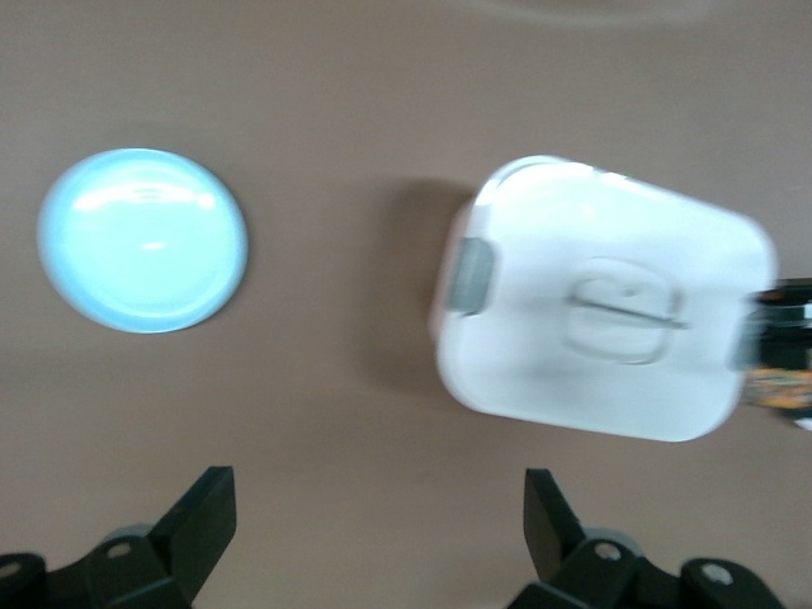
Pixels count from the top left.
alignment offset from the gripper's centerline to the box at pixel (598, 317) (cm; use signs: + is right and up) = [19, 3]
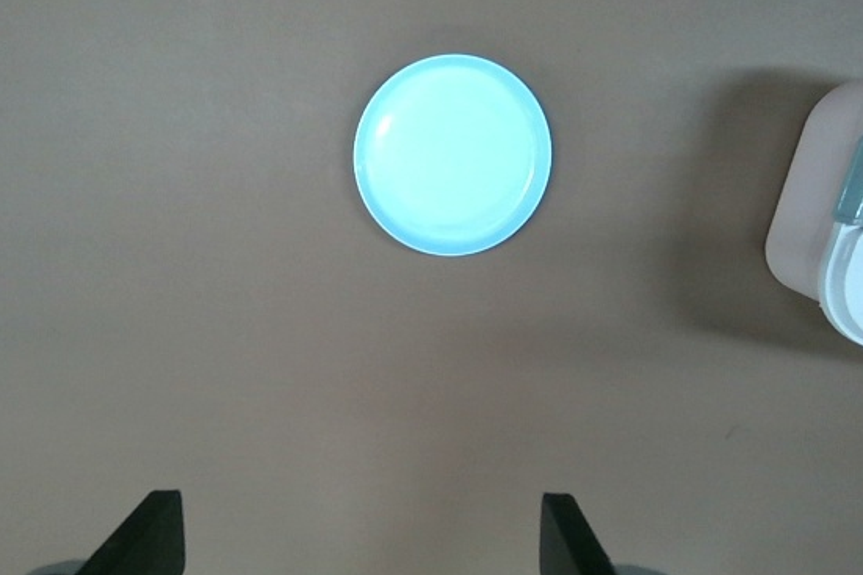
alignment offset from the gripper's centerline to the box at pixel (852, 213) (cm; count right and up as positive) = [34, 10]
